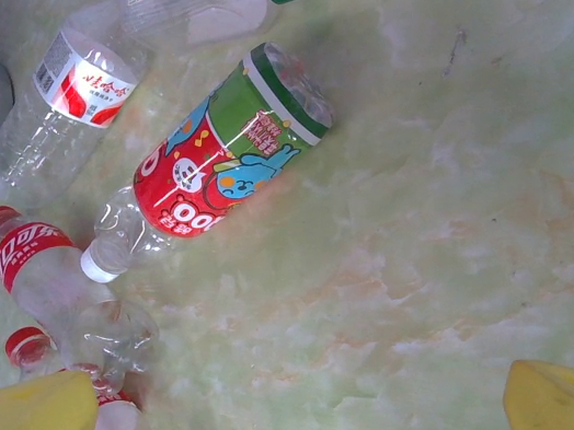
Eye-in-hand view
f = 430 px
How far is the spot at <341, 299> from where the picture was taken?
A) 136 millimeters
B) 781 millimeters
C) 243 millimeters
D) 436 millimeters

C)

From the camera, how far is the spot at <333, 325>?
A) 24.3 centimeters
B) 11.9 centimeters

A)

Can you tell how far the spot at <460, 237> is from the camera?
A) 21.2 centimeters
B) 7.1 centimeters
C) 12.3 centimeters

A)

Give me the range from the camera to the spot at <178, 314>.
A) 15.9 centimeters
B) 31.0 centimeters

B)

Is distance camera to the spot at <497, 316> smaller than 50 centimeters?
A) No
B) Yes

B)

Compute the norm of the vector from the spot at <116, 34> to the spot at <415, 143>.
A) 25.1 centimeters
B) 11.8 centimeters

A)

